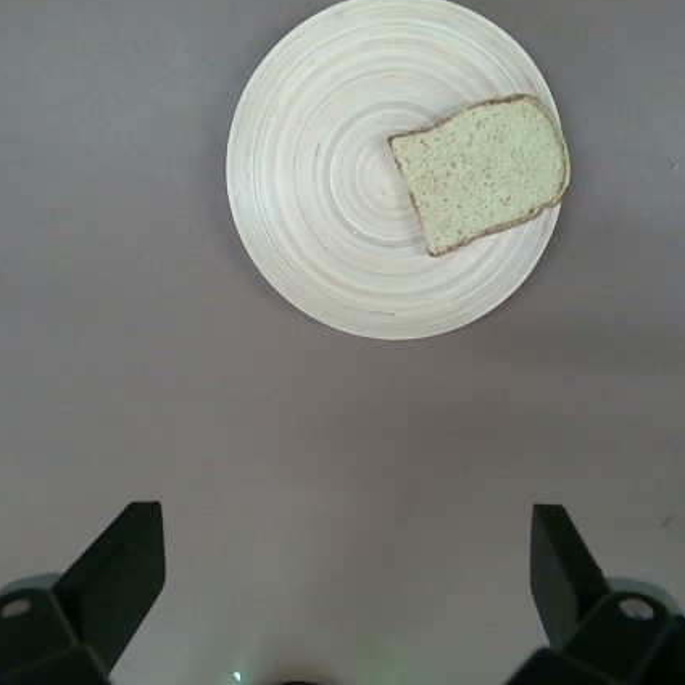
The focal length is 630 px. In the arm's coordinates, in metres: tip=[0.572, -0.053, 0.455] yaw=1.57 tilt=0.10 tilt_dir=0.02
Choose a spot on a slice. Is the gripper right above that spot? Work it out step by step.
Slice: at (484, 170)
Where the gripper would land: (374, 284)
Gap right in the image ≈ 0.100 m
Gap up in the image ≈ 0.103 m
Image right, in the arm's axes = (cos(yaw), sin(yaw)) = (cos(1.57), sin(1.57)) = (0.001, 1.000)
Image up, in the arm's axes = (-sin(yaw), cos(yaw)) = (-1.000, 0.001)
Move = gap right · image right + gap up · image up = 0.100 · (0.001, 1.000) + 0.103 · (-1.000, 0.001) = (-0.103, 0.100) m
New position = tip + move = (0.572, -0.053) + (-0.103, 0.100) = (0.469, 0.047) m
Length of the move = √((-0.103)² + 0.100²) = 0.144 m
Lined up (within 0.02 m)? 0.144 ≥ 0.02, so no
